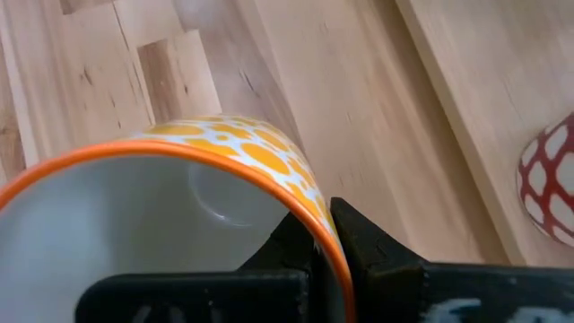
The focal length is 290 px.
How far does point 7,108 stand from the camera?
19.4 cm

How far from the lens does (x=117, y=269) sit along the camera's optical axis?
4.31 inches

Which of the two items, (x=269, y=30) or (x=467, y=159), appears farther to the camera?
(x=269, y=30)

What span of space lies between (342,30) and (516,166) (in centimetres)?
13.5

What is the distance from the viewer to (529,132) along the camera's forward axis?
0.474 ft

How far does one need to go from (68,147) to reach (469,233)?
26.5cm

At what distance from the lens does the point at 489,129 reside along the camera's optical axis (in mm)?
145

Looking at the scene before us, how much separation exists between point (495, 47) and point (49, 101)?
0.275 metres

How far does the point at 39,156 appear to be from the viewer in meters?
0.190

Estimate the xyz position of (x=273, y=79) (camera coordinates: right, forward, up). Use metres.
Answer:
(-0.013, 0.197, 0.056)

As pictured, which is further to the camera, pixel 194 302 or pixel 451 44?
pixel 451 44

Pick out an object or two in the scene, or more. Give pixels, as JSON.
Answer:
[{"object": "cream mug", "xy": [170, 193]}]

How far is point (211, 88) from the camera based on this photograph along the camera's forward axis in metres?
0.196

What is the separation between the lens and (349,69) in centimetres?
19.8

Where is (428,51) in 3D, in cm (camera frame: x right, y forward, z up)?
(7.2, 15.5, 5.9)

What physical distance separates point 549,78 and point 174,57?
22.2cm

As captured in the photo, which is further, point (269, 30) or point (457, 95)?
point (269, 30)

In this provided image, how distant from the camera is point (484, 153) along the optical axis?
14.4 cm
